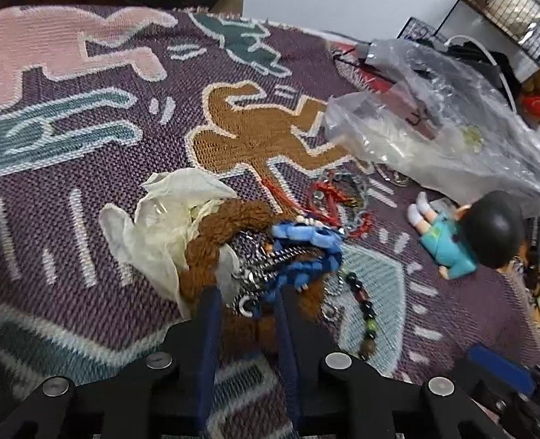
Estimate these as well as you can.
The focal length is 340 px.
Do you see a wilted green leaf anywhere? no
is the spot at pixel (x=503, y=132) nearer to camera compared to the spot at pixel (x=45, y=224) no
